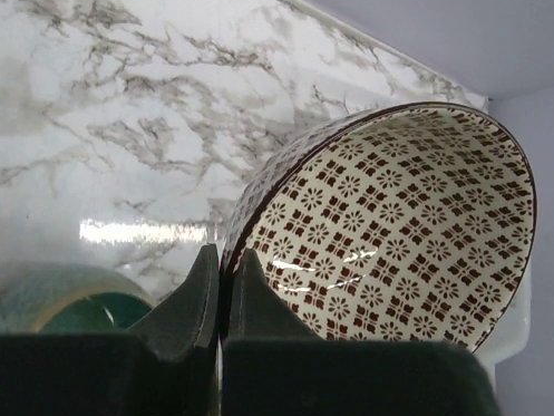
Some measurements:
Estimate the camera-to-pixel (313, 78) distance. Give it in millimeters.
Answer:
Approximately 481 mm
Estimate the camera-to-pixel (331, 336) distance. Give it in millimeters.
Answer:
Approximately 186 mm
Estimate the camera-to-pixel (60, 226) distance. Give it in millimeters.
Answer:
Approximately 296 mm
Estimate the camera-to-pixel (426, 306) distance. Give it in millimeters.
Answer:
Approximately 185 mm
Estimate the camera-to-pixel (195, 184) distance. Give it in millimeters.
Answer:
Approximately 374 mm
